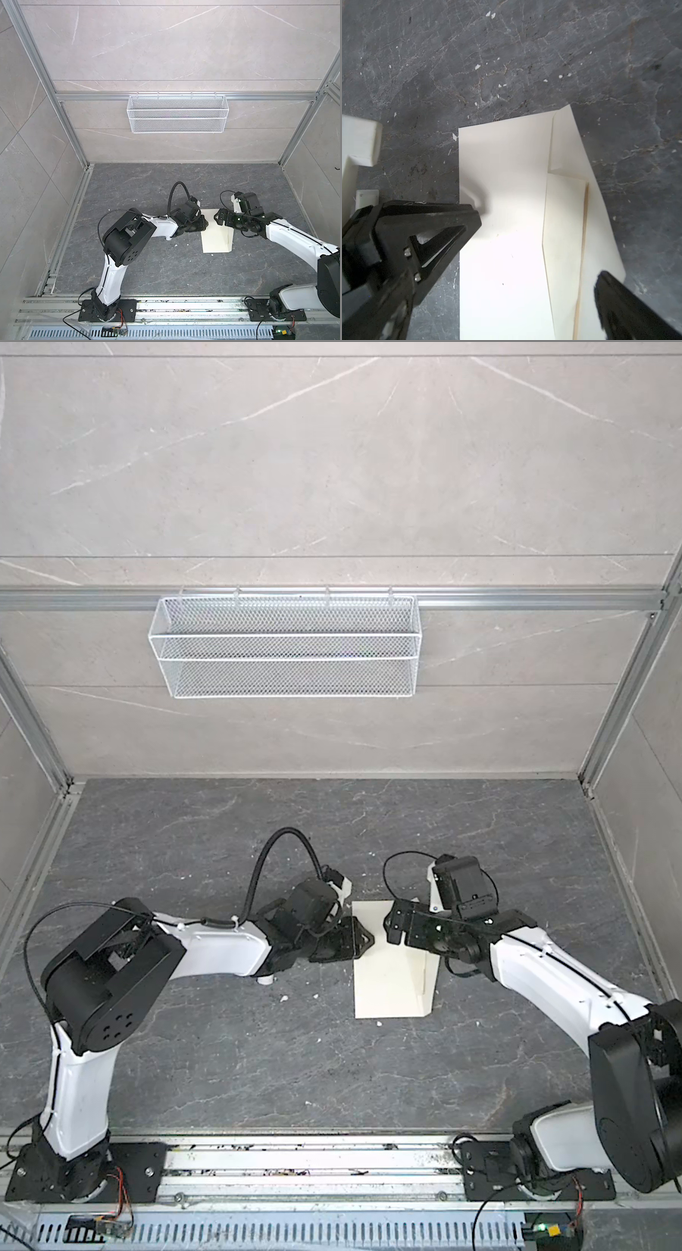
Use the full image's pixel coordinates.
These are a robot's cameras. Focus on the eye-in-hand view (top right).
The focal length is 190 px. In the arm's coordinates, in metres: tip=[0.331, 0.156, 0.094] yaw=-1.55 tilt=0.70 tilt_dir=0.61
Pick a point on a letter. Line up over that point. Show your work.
Letter: at (584, 235)
Going straight down, the gripper lands at: (543, 239)
Offset right in the image ~ 0.034 m
Offset up in the image ~ 0.006 m
Image right, in the arm's axes = (cos(yaw), sin(yaw)) = (cos(-1.55), sin(-1.55)) = (0.021, -1.000)
Image up, in the arm's axes = (-sin(yaw), cos(yaw)) = (1.000, 0.021)
Move = offset right * image right + offset up * image up = 0.034 * (0.021, -1.000) + 0.006 * (1.000, 0.021) = (0.007, -0.034) m
New position = tip + move = (0.331, 0.156) + (0.007, -0.034) = (0.338, 0.122) m
Distance to move = sqrt(0.007**2 + (-0.034)**2) = 0.035 m
Lined up before moving (within 0.02 m)? 0.035 >= 0.02, so no
